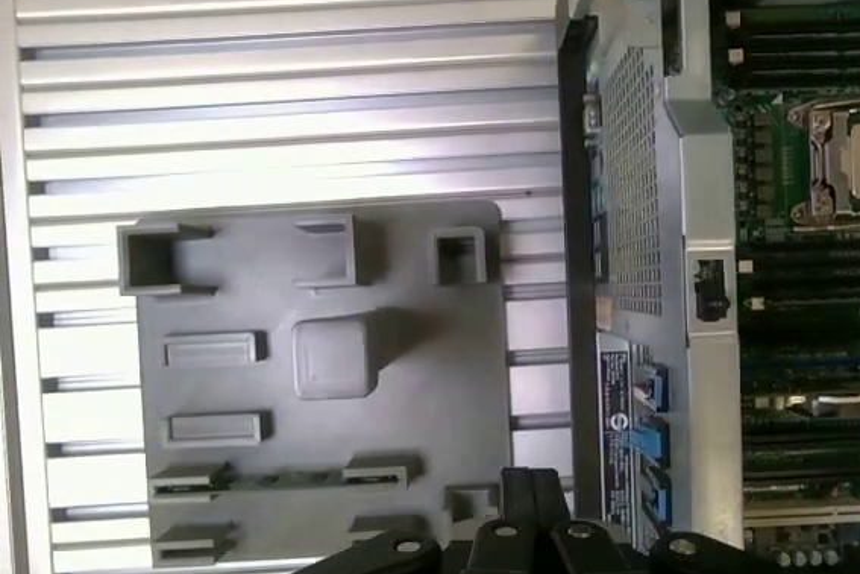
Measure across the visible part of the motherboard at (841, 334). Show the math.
Physical span ≈ 31.9 cm
Opposite edges: (841, 6), (841, 564)
Span in the image = 564 - 6 = 558 px
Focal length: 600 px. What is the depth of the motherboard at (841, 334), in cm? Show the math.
Depth = focal length * physical span / span in the image = 600 * 31.9 / 558 = 34.3 cm
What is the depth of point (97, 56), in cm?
35.9
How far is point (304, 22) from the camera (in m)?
0.359
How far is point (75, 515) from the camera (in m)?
0.362
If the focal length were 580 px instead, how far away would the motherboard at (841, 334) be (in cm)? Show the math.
Depth = focal length * physical span / span in the image = 580 * 31.9 / 558 = 33.2 cm
